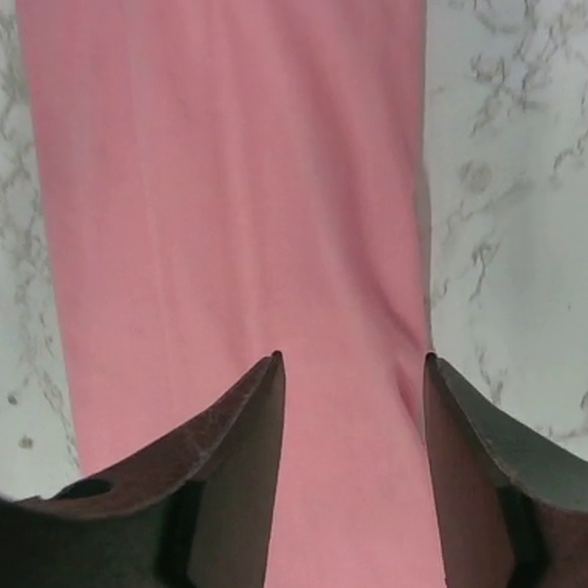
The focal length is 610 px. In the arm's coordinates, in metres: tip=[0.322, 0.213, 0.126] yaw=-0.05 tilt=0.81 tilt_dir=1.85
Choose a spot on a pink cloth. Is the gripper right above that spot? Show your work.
Pink cloth: at (224, 62)
Spot straight below the gripper: (440, 309)
Error right in the image: about -0.097 m
Error up in the image: about 0.108 m
Image right, in the arm's axes = (cos(yaw), sin(yaw)) = (cos(-0.05), sin(-0.05)) = (0.999, -0.050)
Image up, in the arm's axes = (-sin(yaw), cos(yaw)) = (0.050, 0.999)
Move = error right * image right + error up * image up = -0.097 * (0.999, -0.050) + 0.108 * (0.050, 0.999) = (-0.092, 0.113) m
New position = tip + move = (0.322, 0.213) + (-0.092, 0.113) = (0.230, 0.326) m
Length of the move = sqrt((-0.092)^2 + 0.113^2) = 0.146 m
Lined up (within 0.02 m)? 0.146 >= 0.02, so no
